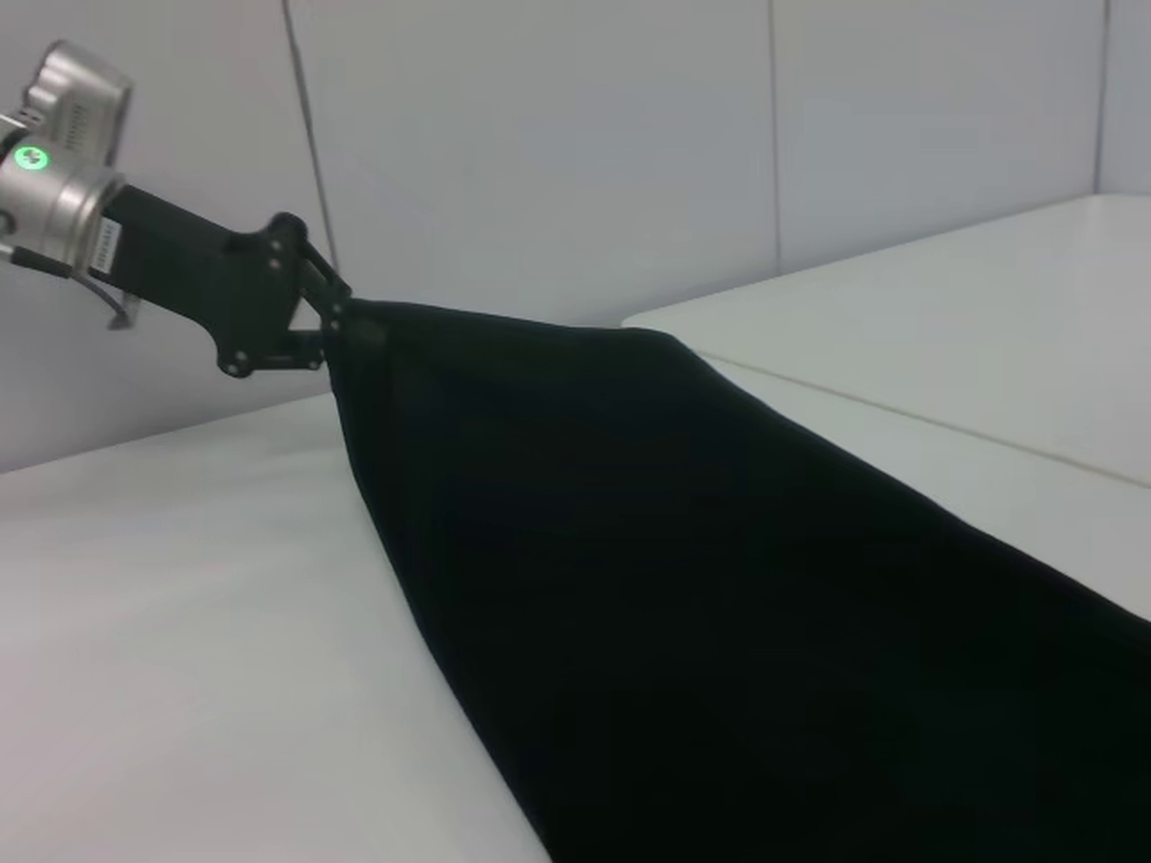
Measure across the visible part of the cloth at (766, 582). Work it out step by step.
Actual size ≈ 26.0 cm
Edge pixels: (401, 582), (1072, 582)
Size in the image = 1072 - 401 = 671 px
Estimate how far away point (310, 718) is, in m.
0.376
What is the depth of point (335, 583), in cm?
47.3
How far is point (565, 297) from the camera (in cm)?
84.2
